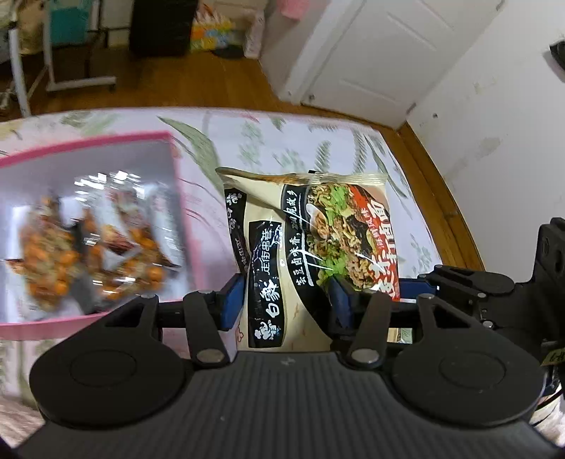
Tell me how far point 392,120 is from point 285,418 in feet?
6.532

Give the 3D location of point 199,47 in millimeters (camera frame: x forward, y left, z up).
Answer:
(1326, 530, 1055)

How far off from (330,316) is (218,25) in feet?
5.640

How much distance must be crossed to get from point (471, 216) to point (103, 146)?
175.8 centimetres

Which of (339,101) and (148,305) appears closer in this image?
(148,305)

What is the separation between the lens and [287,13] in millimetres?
1051

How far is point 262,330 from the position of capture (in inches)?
5.35

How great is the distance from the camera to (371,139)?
0.664 m

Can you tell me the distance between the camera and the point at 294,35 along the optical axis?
3.785ft

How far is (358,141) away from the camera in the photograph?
2.034ft

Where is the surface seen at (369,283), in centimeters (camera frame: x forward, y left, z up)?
(16.3, -5.5, -4.3)

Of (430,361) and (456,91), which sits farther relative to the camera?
(456,91)

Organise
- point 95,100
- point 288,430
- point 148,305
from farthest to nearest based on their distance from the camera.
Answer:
point 95,100, point 148,305, point 288,430

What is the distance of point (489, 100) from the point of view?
3.687 feet

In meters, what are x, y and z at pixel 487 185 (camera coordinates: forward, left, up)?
(1.233, -1.211, 0.193)

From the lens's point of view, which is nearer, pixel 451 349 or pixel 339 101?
pixel 451 349

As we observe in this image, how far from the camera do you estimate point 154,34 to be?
3.385ft

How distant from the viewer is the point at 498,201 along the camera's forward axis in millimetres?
1172

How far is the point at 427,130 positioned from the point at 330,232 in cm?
181.4

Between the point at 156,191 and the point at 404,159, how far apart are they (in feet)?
5.448

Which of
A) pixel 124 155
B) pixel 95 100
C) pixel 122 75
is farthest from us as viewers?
pixel 122 75

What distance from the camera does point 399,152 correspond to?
1.661m

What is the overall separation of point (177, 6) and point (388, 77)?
1.266m
